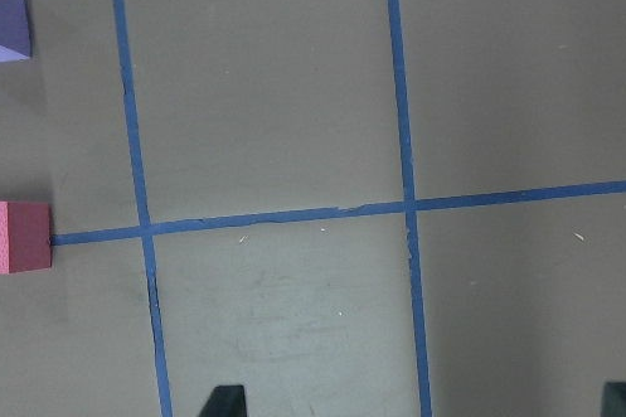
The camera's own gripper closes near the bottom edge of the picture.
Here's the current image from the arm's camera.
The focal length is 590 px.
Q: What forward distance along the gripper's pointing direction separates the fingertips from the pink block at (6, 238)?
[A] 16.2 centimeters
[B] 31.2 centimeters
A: [B]
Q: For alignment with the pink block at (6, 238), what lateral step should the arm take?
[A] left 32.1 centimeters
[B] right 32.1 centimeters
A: [A]
